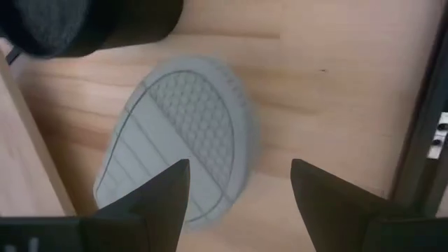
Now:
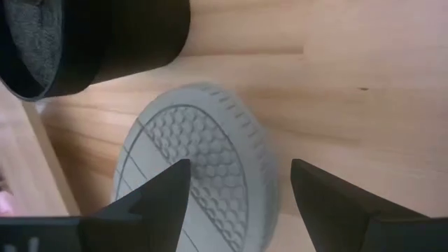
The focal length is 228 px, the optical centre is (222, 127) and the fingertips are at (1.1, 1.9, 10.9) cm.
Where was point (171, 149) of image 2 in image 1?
[172, 108]
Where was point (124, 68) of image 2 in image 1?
[127, 39]
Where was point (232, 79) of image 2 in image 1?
[219, 57]
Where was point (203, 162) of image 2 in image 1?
[198, 118]
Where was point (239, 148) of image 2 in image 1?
[229, 106]
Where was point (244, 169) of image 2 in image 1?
[232, 123]
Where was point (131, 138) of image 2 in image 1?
[135, 99]
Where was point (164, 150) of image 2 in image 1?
[165, 109]
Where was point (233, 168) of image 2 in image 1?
[224, 122]
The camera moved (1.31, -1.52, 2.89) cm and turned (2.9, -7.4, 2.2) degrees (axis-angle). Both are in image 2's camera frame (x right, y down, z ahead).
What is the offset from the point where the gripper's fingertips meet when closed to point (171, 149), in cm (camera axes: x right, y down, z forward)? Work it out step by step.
In image 1: (172, 108)
Lens distortion: small
Corrected for the turn = (172, 108) rotated by (-2.9, 7.4, -2.2) degrees = (202, 121)
Shift in x = 202 - 171 = 31 px
Pixels from centre = 202 - 222 = -20 px
Depth = (focal length * move right - pixels from centre * move ahead) / shift = (228 * 1.31 - (-20) * 2.89) / 31 = (298.68 - (-57.8)) / 31 = 356.48 / 31 = 11.5 cm
Right of the camera = (x - centre x) * depth / focal length = (171 - 222) * 11.5 / 228 = -2.6 cm
Down from the camera = (y - centre y) * depth / focal length = (149 - 127) * 11.5 / 228 = 1.1 cm
Offset = (right, down, depth) - fingertips = (-2.6, 1.1, 11.5) - (1.1, 1.9, 10.9) = (-3.7, -0.8, 0.6) cm
If I closed now, would that point be between the fingertips? maybe
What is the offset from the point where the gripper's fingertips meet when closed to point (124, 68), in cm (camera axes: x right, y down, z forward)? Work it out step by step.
In image 1: (127, 39)
Lens distortion: small
Corrected for the turn = (127, 39) rotated by (-2.9, 7.4, -2.2) degrees = (158, 58)
Shift in x = 158 - 124 = 34 px
Pixels from centre = 158 - 222 = -64 px
Depth = (focal length * move right - pixels from centre * move ahead) / shift = (228 * 1.31 - (-64) * 2.89) / 34 = (298.68 - (-184.96)) / 34 = 483.64 / 34 = 14.2 cm
Right of the camera = (x - centre x) * depth / focal length = (124 - 222) * 14.2 / 228 = -6.1 cm
Down from the camera = (y - centre y) * depth / focal length = (68 - 127) * 14.2 / 228 = -3.7 cm
Offset = (right, down, depth) - fingertips = (-6.1, -3.7, 14.2) - (1.1, 1.9, 10.9) = (-7.2, -5.6, 3.3) cm
If I closed now, would that point be between the fingertips? no
